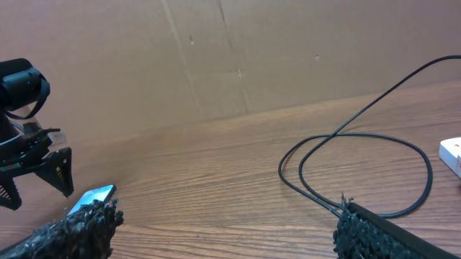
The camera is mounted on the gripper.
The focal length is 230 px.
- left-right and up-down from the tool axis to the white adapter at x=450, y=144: Right: 28.4 cm, then down: 7.2 cm.
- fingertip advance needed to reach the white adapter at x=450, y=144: 19.3 cm.
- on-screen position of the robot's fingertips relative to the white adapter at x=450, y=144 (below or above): Below.
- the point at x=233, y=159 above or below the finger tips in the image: Above.
